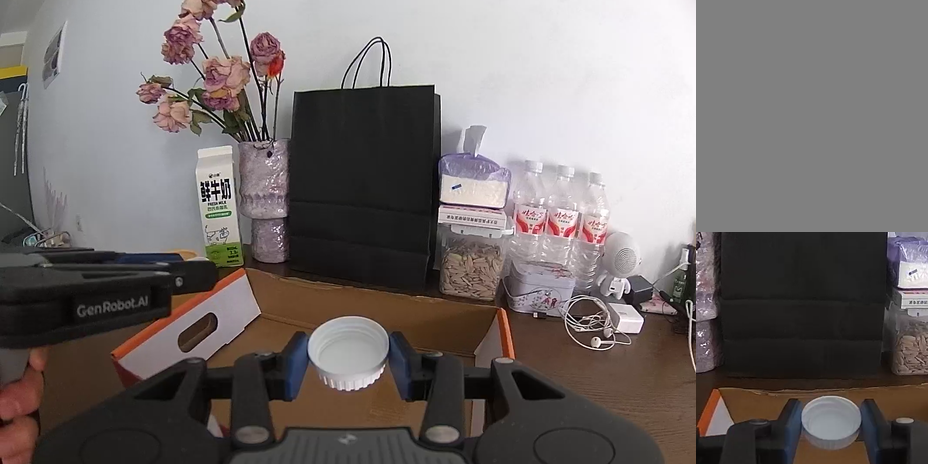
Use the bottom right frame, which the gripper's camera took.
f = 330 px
Relative to the camera, the white plastic cap at (831,423) sits at a depth of thirteen centimetres.
Measured in 3D, the distance from the seed jar at (921,347) to the black paper bag at (805,269) is twenty-two centimetres.
distance from the spot at (917,311) to the white plastic cap at (831,423) is roughly thirty-nine centimetres
Between the open cardboard box at (916,397) and the spot at (793,352), the distance is twenty-two centimetres.
The black paper bag at (805,269) lies at roughly forty-eight centimetres from the camera.
In this photo, of the open cardboard box at (916,397) and the seed jar at (921,347), the more distant one is the seed jar.
